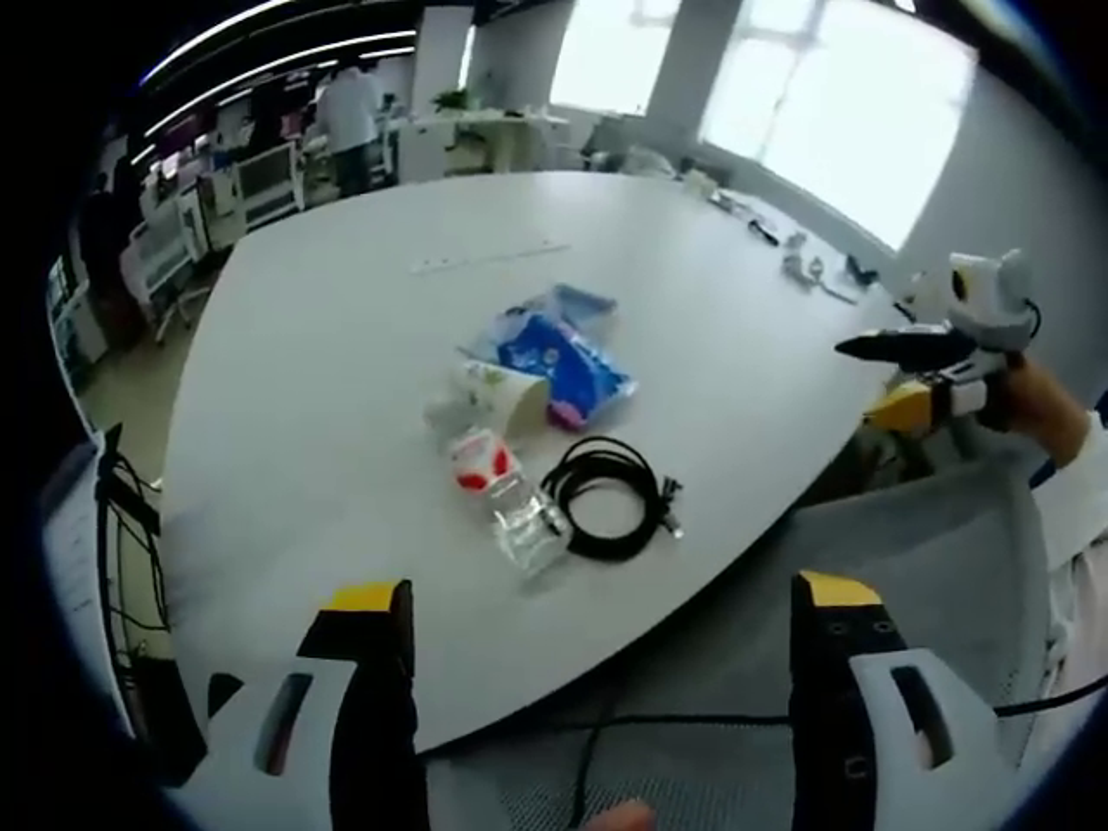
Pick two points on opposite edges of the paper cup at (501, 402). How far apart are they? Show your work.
Physical size ≈ 8.2 cm
Edge pixels: (460, 392), (544, 413)
Size in the image = √((544 − 460)² + (413 − 392)²) = 87 px
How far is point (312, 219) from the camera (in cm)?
62.0
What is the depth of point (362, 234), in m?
0.577
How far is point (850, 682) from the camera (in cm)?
4.7
